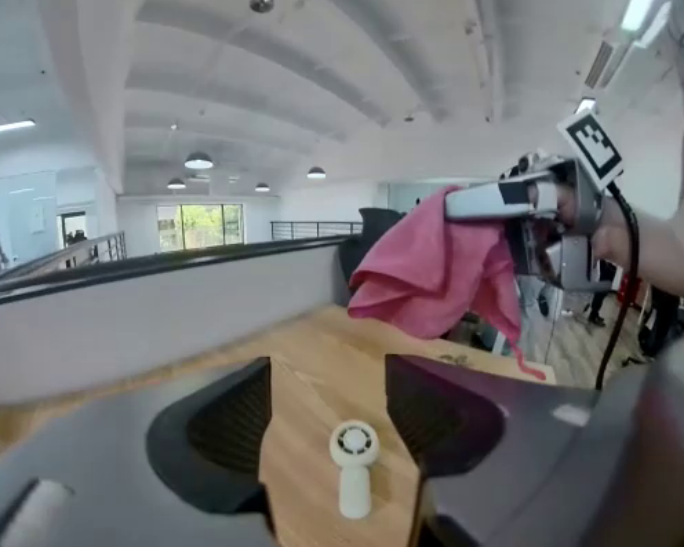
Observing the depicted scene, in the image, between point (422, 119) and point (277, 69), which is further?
point (422, 119)

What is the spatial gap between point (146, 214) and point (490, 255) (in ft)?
24.24

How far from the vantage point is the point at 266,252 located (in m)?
0.64

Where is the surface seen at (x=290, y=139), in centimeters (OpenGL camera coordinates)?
(-153.8, 405.8, -546.8)

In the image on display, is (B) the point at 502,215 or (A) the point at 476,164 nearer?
(B) the point at 502,215

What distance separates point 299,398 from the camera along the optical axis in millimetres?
395

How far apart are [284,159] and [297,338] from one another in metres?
7.24

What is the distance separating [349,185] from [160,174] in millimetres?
5725

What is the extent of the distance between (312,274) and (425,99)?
467.1 cm

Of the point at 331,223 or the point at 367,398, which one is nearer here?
the point at 367,398

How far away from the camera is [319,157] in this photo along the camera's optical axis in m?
6.19

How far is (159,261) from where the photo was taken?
16.75 inches

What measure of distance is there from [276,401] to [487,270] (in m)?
0.43

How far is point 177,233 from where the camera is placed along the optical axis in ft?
16.46

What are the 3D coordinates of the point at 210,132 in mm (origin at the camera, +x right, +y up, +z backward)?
(-3333, 3569, -4041)

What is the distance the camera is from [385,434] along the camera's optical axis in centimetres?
31.7

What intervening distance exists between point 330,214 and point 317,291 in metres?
5.54

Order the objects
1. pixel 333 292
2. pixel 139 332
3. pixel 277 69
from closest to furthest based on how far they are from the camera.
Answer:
pixel 139 332 → pixel 333 292 → pixel 277 69

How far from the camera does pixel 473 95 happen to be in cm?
297.1

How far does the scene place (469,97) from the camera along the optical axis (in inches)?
120.21

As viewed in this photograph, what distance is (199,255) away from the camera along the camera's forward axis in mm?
505

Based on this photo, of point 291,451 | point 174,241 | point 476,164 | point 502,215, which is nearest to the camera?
point 502,215

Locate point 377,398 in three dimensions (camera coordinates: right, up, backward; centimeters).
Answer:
(7.5, -26.1, -39.9)
